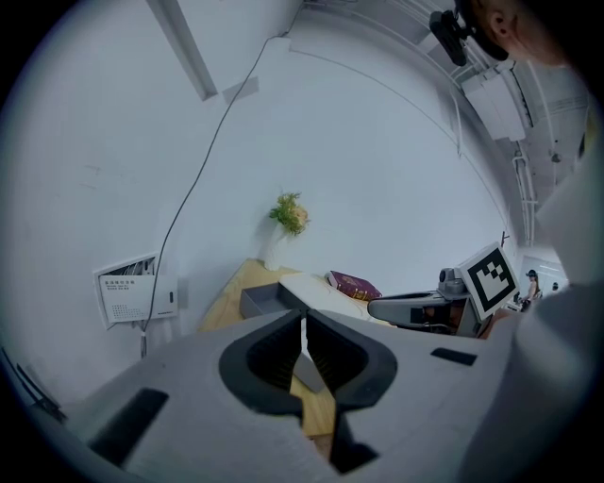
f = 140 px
**Question:** Need depth of point (x=253, y=315) from the camera. (in millimeters) Roughly is fine.
**Answer:** 259

**Question:** Need depth of point (x=357, y=120) from the camera. (in millimeters) Roughly is fine.
**Answer:** 642

**Question:** Need depth of point (x=222, y=260) from the camera. (in millimeters) Roughly is fine.
**Answer:** 627

**Question:** Need depth of point (x=209, y=189) from the camera. (in millimeters) Roughly is fine.
**Answer:** 578

**Question:** Need depth of point (x=211, y=267) from the camera. (in millimeters) Roughly is fine.
**Answer:** 622

**Question:** Need depth of point (x=391, y=244) from the camera. (in millimeters) Roughly is fine.
**Answer:** 739

**Question:** Could you estimate how far point (x=368, y=273) is from the camera? (in millimeters) Roughly is fine.
**Answer:** 739

